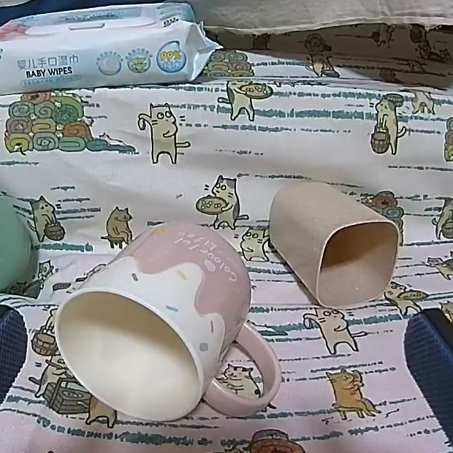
For someone standing across from the camera and looking straight back at it, is the pink-and-cream mug to the left or right of the beige square cup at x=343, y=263? Right.
If something struck the pink-and-cream mug on its left as seen in the photo, would the pink-and-cream mug move toward the edge or the middle of the frame? The middle.
Would the lens need a shorter focus distance for the pink-and-cream mug than for the beige square cup? Yes.
Which border of the image, left or right, is farther from the beige square cup? Left.
